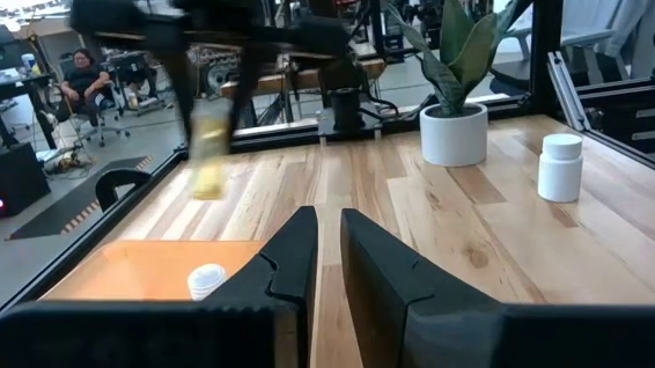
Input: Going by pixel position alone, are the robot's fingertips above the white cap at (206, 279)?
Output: Yes
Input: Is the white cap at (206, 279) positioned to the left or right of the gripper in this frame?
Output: Left
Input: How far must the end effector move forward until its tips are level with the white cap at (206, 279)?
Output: 16.5 cm
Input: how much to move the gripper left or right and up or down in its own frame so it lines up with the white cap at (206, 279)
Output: Left 8.7 cm, down 14.3 cm
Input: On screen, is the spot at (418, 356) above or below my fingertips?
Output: Below
